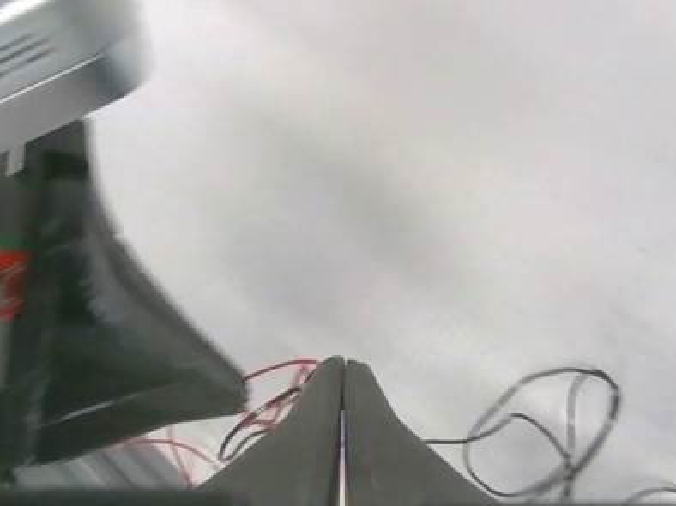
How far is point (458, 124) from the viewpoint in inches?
14.08

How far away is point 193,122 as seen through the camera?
16.82 inches

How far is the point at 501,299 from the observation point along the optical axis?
0.323 meters

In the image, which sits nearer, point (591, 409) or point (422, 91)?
point (591, 409)

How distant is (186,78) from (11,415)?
30.8 cm

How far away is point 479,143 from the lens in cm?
35.0

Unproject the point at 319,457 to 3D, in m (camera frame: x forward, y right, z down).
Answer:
(0.090, -0.002, 0.028)

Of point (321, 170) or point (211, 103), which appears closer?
point (321, 170)

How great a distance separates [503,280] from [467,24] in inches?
5.74

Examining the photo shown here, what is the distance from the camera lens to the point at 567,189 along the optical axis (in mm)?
326

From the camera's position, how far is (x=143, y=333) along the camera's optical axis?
198 millimetres

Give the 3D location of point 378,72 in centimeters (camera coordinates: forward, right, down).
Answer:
(38.5, 2.3, -10.2)

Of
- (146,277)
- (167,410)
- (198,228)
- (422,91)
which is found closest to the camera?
(146,277)

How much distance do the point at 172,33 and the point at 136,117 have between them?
6.1 centimetres

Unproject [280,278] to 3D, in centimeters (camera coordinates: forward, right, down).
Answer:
(37.3, -3.1, 1.4)

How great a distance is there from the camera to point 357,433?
0.329 ft

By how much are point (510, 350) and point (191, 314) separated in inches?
7.26

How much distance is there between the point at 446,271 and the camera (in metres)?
0.337

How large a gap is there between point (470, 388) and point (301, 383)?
91mm

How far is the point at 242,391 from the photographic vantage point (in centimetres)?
24.6

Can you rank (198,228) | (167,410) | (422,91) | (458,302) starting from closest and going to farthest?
(167,410)
(458,302)
(422,91)
(198,228)

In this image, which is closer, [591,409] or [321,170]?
[591,409]

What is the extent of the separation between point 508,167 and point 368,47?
114 millimetres
